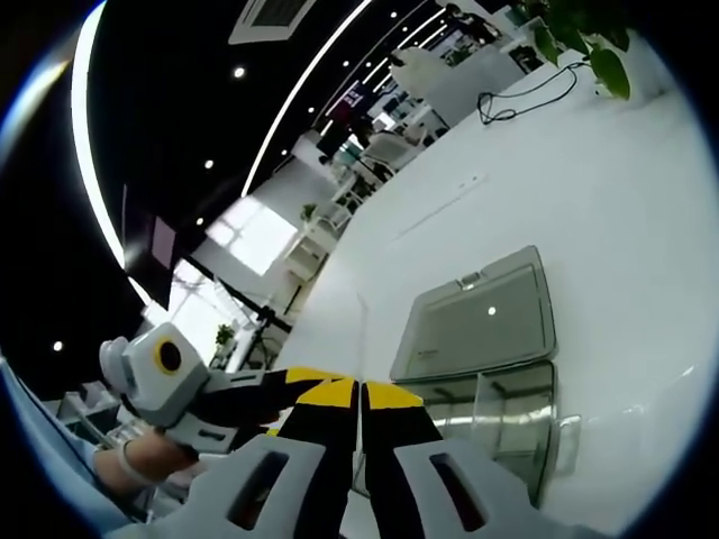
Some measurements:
Could you work out the distance between the thin edge-on divider located at x=476, y=407 and the surface at x=389, y=98? approx. 240.4in
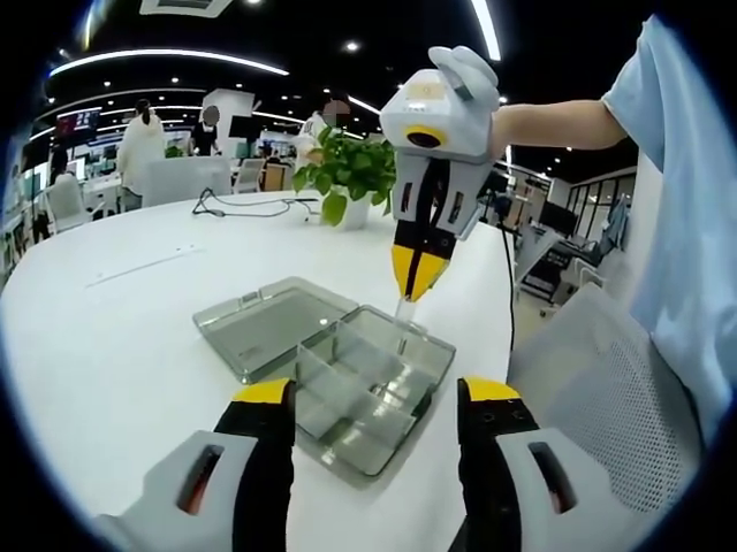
Could you work out the distance between the surface at x=396, y=212 and the green leafy plant located at x=347, y=173? approx. 18.4in
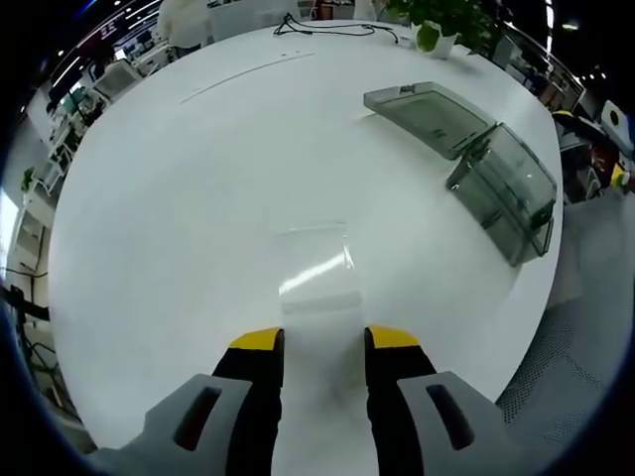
Could you work out the distance between the surface at x=197, y=195 and the surface at x=396, y=219? approx. 6.8in
